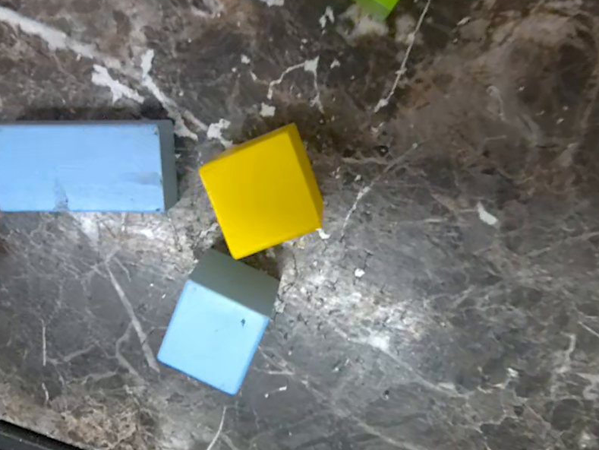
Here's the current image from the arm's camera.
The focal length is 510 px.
Operator: Grasp planning: width of the yellow cube? No need to be exact. Spell it out.
Robot: three centimetres
Operator: If I'm looking through this camera, how far away is the yellow cube? No need to be exact. Spell it out.
Robot: fifteen centimetres
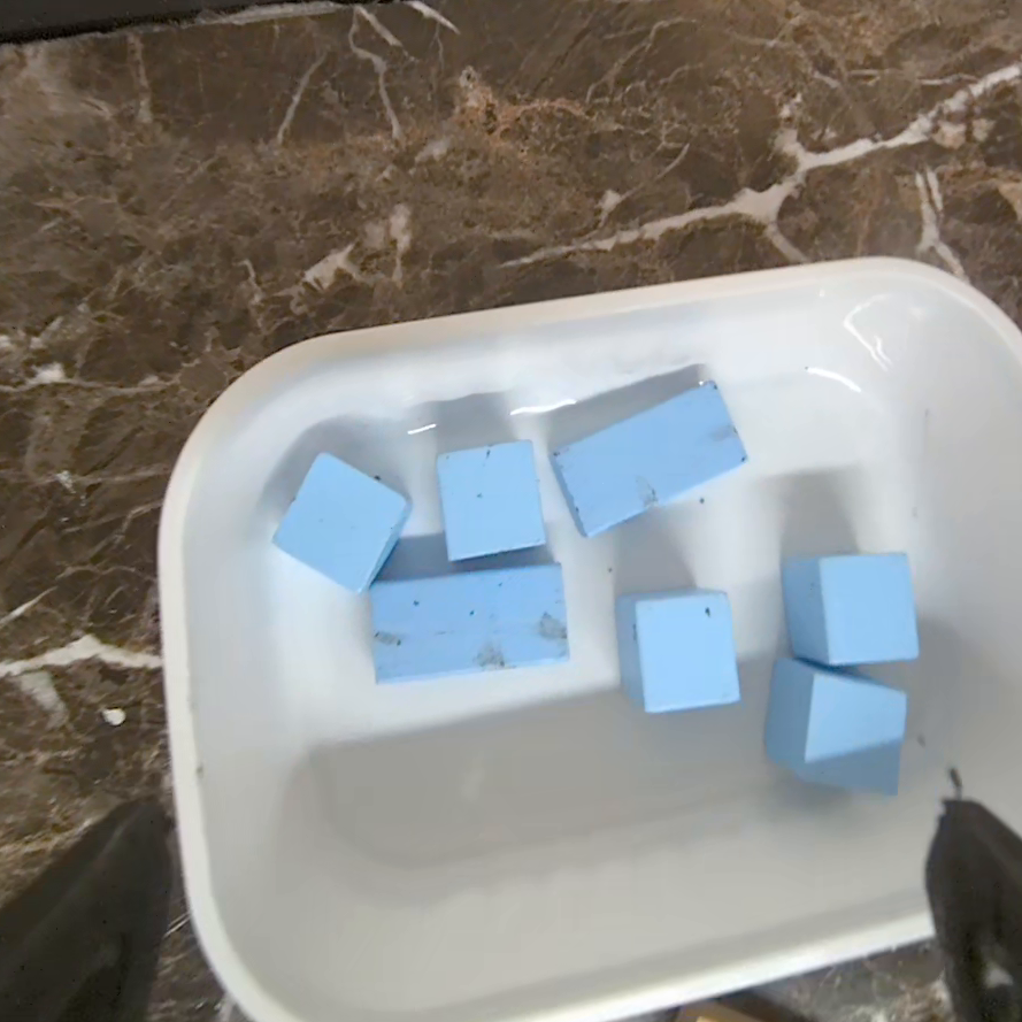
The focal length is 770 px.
Operator: Grasp planning: width of the clamped blue cube located at (852,607)? No need to be exact. Spell it out.
Robot: four centimetres
Operator: If I'm looking through this camera, how far away is the light blue building block located at (837,717)? No need to be exact. Spell it out.
Robot: twenty-three centimetres
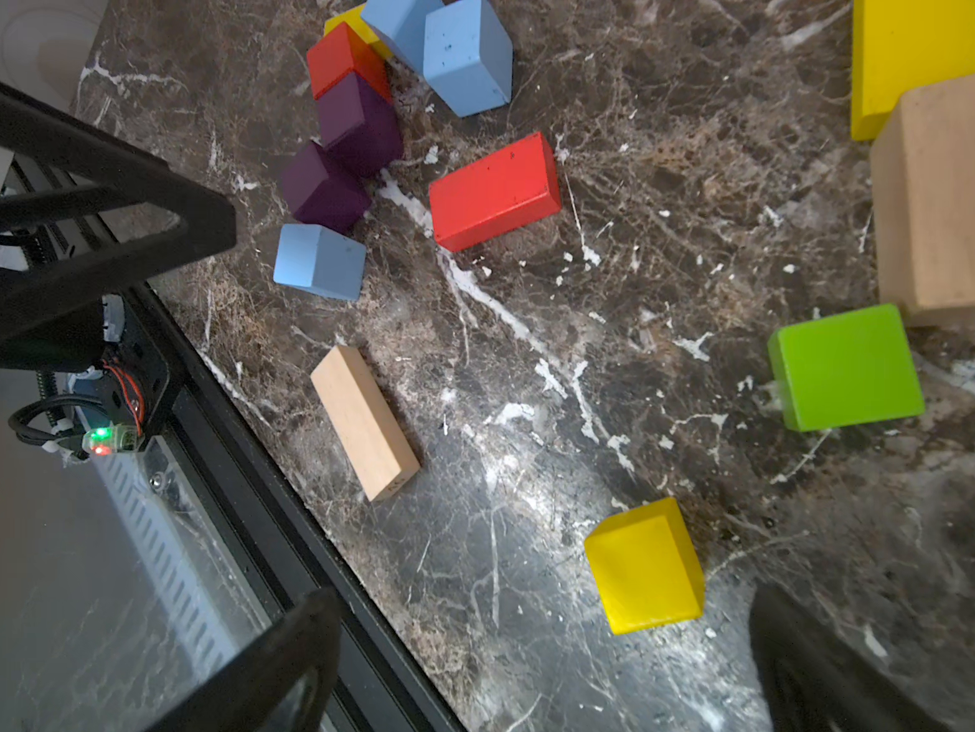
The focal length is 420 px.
Operator: If I'm looking through this camera, how far away is the green cube located at (842,362)? No need to be exact. Spell it out.
Robot: twelve centimetres
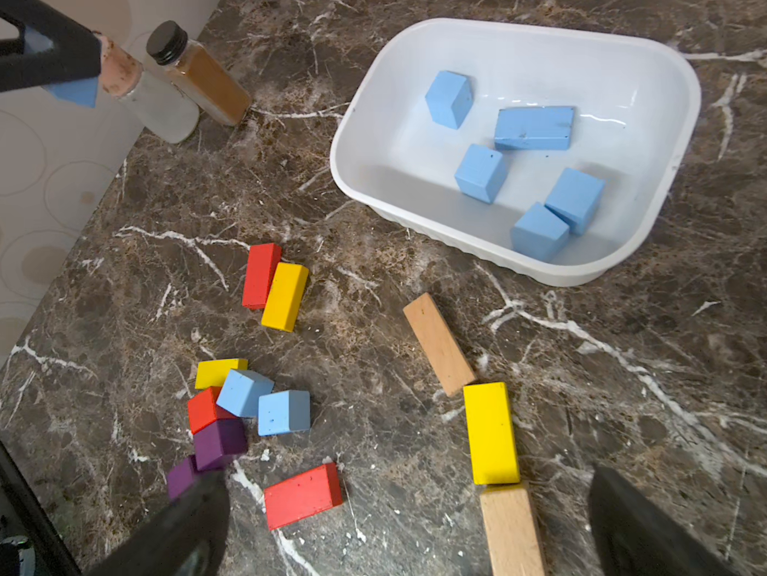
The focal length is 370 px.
Operator: If I'm looking through this camera, how far away is the yellow block located at (494,459)? No need to be exact. Spell it out.
Robot: twenty-five centimetres
